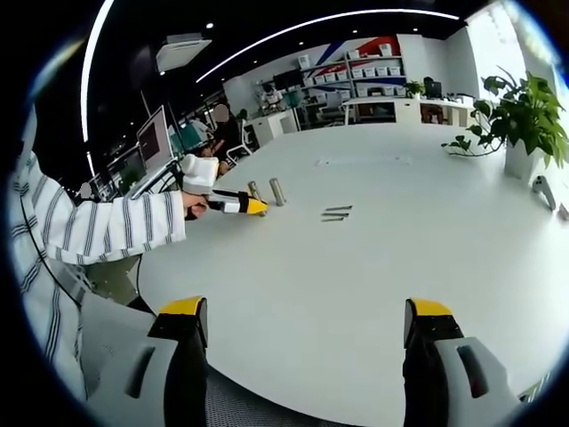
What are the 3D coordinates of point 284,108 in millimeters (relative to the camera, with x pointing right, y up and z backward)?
(-262, 2495, -3769)

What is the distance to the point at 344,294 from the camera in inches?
8.86

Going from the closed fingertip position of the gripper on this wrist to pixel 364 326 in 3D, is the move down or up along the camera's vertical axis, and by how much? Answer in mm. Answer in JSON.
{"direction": "down", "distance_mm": 63}

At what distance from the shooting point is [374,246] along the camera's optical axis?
27.3cm

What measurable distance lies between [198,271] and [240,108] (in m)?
6.141

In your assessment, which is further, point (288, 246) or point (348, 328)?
point (288, 246)

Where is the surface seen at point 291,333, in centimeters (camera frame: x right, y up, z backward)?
(-0.7, -13.9, -20.1)

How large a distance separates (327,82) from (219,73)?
3372 mm

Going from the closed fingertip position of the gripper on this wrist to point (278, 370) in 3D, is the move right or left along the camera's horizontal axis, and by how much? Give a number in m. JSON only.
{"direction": "left", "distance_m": 0.024}

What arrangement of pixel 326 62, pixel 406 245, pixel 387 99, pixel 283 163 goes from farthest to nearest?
pixel 326 62 > pixel 387 99 > pixel 283 163 > pixel 406 245

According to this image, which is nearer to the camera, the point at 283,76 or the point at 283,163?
the point at 283,163

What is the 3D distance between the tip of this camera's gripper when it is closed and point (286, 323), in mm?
113

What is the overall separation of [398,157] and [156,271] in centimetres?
73.9

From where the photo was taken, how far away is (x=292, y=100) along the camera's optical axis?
3.629 m

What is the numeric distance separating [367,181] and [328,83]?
5.080 m

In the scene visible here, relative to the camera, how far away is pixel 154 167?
692 millimetres

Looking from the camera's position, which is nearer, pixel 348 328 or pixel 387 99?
pixel 348 328

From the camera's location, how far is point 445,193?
0.313 m

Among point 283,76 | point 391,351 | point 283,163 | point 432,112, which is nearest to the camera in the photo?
point 391,351

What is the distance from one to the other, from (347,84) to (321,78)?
2.403ft

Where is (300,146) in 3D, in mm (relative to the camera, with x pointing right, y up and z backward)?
(20, 324, -810)

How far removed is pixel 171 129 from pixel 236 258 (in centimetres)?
200.1

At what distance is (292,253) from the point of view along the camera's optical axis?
30.9cm

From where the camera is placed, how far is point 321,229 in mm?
339

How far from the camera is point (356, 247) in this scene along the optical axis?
282mm

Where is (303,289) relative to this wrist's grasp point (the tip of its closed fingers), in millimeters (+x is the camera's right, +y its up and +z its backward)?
(6, -36, -123)

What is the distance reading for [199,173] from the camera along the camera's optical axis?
12.19 inches
